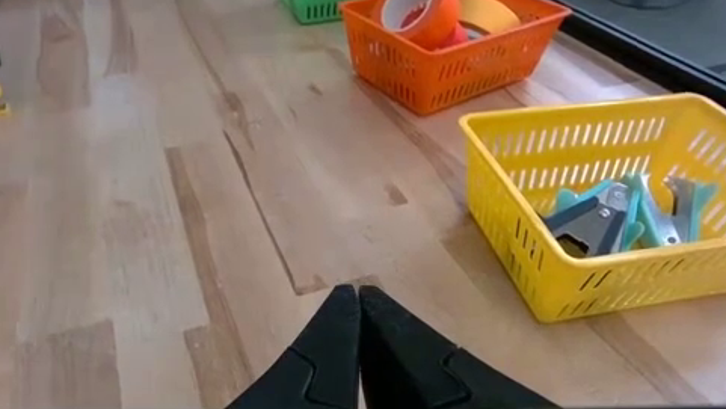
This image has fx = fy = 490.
[INFO] distant one of the point at column 432, row 358, the point at column 686, row 257: The point at column 686, row 257.
[INFO] viewer distance to the point at column 423, row 257: 270 mm.
[INFO] straight-line distance the point at column 423, row 257 to the point at column 432, row 358: 200 mm.
[INFO] nearest to cam (the point at column 204, row 222|the point at column 512, row 18): The point at column 204, row 222.
[INFO] the point at column 509, row 30 depth estimate: 368 mm.
